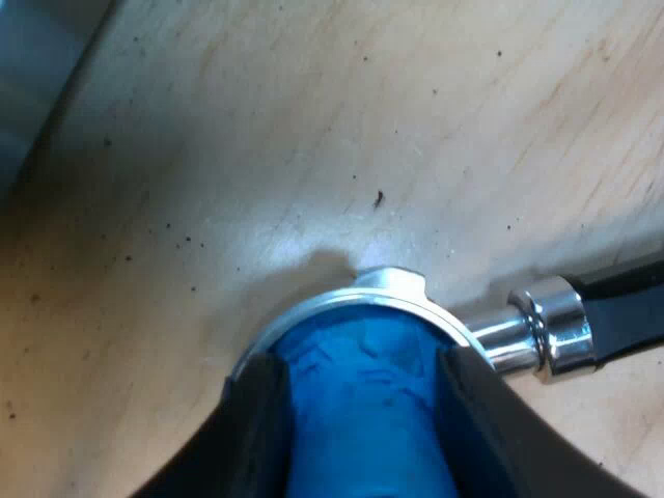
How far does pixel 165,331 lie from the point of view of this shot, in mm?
158 mm.
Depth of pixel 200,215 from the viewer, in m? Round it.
0.16 m.
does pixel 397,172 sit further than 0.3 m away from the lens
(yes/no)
No.
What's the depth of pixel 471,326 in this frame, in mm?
155 mm.
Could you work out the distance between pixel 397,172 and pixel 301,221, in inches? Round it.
1 in.
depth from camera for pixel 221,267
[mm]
159 mm.
